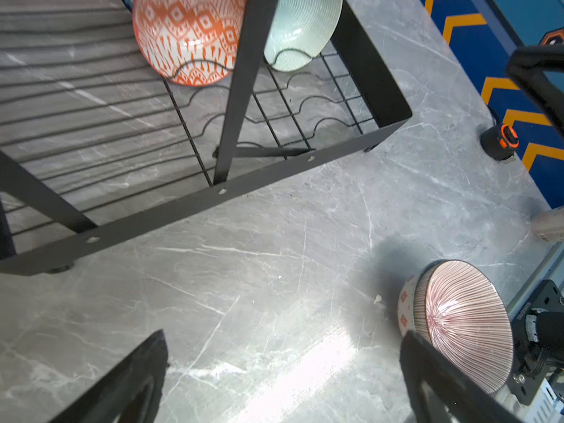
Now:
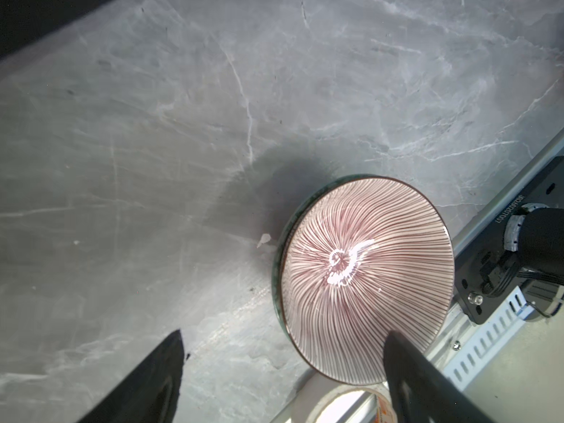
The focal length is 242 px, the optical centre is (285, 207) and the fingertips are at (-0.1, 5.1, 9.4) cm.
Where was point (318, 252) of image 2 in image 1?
[425, 309]
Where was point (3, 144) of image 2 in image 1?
[258, 214]
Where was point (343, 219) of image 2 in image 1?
[432, 289]
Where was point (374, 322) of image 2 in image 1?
[462, 365]
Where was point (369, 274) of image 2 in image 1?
[450, 332]
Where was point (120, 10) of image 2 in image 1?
[318, 165]
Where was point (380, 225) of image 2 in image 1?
[456, 296]
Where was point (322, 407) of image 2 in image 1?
out of view
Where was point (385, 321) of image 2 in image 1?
[469, 364]
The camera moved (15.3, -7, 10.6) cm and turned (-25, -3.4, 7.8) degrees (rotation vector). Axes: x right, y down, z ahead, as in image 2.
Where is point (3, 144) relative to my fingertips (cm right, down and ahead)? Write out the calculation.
Same point in image 1: (258, 214)
Lens distortion: small
Corrected for the turn = (258, 214) rotated by (25, 3.4, -7.8) degrees = (265, 106)
Parallax in x = 265 − 3 = 262 px
Pixels from centre = 265 − 285 = -20 px
Depth = (focal length × move right − pixels from centre × move ahead) / parallax = (242 × 15.3 − (-20) × 10.6) / 262 = (3702.6 − (-212)) / 262 = 3914.6 / 262 = 14.9 cm
Right of the camera ≈ -17.4 cm
Down from the camera ≈ -3.6 cm
Offset = (right, down, depth) − fingertips = (-17.4, -3.6, 14.9) − (-0.1, 5.1, 9.4) = (-17.3, -8.7, 5.5) cm
Would closing now pinch that exact spot? no
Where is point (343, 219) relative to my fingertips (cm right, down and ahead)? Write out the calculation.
Same point in image 1: (432, 289)
Lens distortion: small
Corrected for the turn = (432, 289) rotated by (25, 3.4, -7.8) degrees = (450, 160)
Parallax in x = 450 − 343 = 107 px
Pixels from centre = 450 − 285 = 165 px
Depth = (focal length × move right − pixels from centre × move ahead) / parallax = (242 × 15.3 − 165 × 10.6) / 107 = (3702.6 − 1749) / 107 = 1953.6 / 107 = 18.3 cm
Right of the camera = (x − centre x) × depth / focal length = (343 − 285) × 18.3 / 242 = 4.4 cm
Down from the camera = (y − centre y) × depth / focal length = (219 − 207) × 18.3 / 242 = 0.9 cm
Offset = (right, down, depth) − fingertips = (4.4, 0.9, 18.3) − (-0.1, 5.1, 9.4) = (4.5, -4.2, 8.9) cm
Would closing now pinch that exact spot? no
